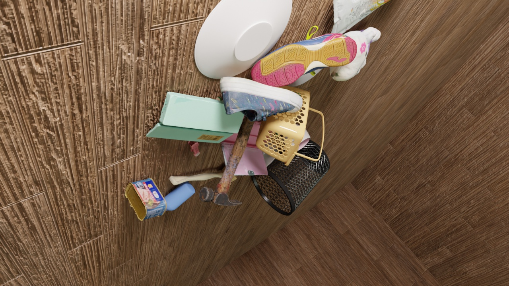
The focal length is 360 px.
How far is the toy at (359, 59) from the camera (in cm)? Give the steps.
Edge pixels: (368, 27), (339, 81)
Physical span across the line of sight: about 16.1 cm
Span in the image = sqrt((368 - 339)^2 + (81 - 27)^2) = 61 px
Depth = focal length * physical span / span in the image = 360 * 16.1 / 61 = 95.0 cm
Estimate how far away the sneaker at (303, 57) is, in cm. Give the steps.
Edge pixels: (251, 77), (354, 41)
Physical span across the line of sight: about 24.9 cm
Span in the image = sqrt((354 - 251)^2 + (77 - 41)^2) = 109 px
Depth = focal length * physical span / span in the image = 360 * 24.9 / 109 = 82.2 cm
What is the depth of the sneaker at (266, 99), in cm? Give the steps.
Edge pixels: (219, 87), (301, 108)
Physical span across the line of sight: about 18.2 cm
Span in the image = sqrt((301 - 219)^2 + (108 - 87)^2) = 85 px
Depth = focal length * physical span / span in the image = 360 * 18.2 / 85 = 77.1 cm
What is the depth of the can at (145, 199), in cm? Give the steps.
Edge pixels: (135, 181), (156, 216)
Physical span across the line of sight: about 9.8 cm
Span in the image = sqrt((156 - 135)^2 + (216 - 181)^2) = 41 px
Depth = focal length * physical span / span in the image = 360 * 9.8 / 41 = 86.0 cm
